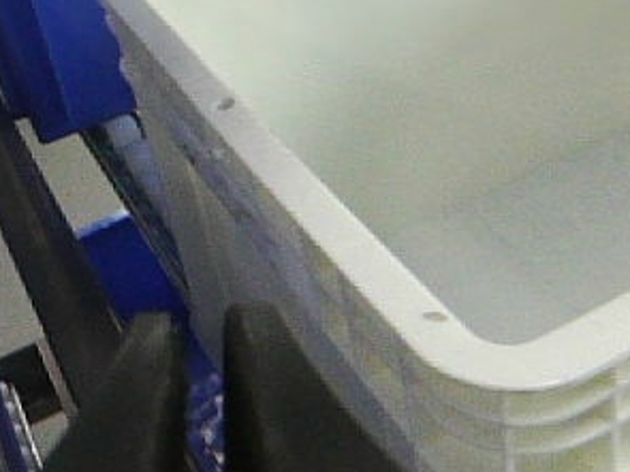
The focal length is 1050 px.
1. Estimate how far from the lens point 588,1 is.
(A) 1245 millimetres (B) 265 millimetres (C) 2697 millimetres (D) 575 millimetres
(D)
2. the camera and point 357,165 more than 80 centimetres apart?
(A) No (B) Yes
(A)
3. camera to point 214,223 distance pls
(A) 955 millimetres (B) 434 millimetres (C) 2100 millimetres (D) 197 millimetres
(B)
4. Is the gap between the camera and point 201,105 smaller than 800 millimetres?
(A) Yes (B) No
(A)
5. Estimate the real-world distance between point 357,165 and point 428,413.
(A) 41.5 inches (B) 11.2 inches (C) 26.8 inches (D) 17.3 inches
(B)
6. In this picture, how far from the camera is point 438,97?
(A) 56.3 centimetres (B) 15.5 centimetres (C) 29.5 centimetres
(A)
